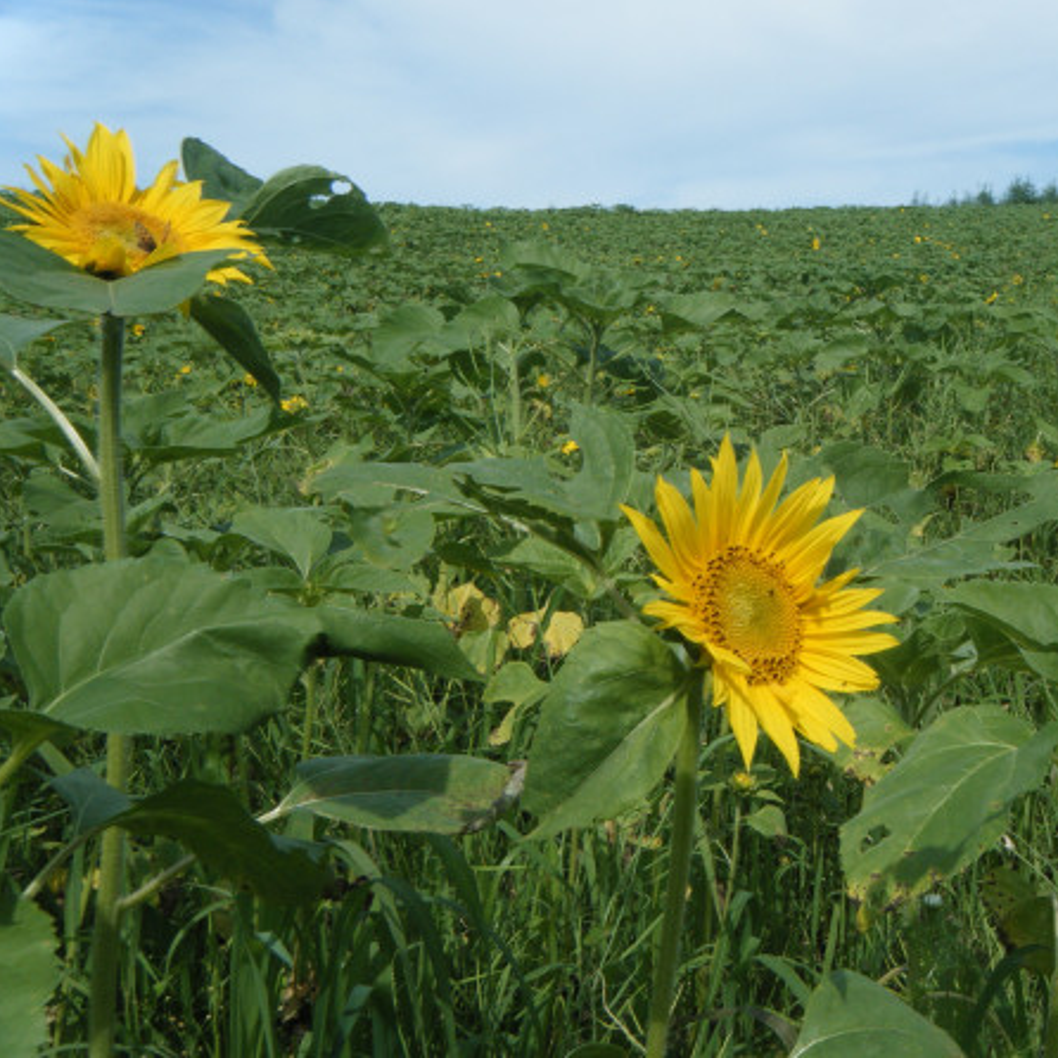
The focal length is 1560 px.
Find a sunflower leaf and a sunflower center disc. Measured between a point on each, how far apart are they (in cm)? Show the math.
Sunflower leaf: at (945, 800), depth ≈ 78.0 cm
Sunflower center disc: at (753, 613), depth ≈ 74.8 cm
Difference in the image plane ≈ 13.6 cm
Depth difference = 78.0 − 74.8 = 3.2 cm
Total distance = √(difference in the image plane² + depth difference²) = √(13.6² + 3.2²) = 14.0 cm
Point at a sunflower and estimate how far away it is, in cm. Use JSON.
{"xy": [765, 601], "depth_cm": 76.1}
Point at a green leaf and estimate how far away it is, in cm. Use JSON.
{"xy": [155, 648], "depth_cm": 67.2}
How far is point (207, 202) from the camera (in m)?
0.942
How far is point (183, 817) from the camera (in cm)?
67.0
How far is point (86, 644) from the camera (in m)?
0.670
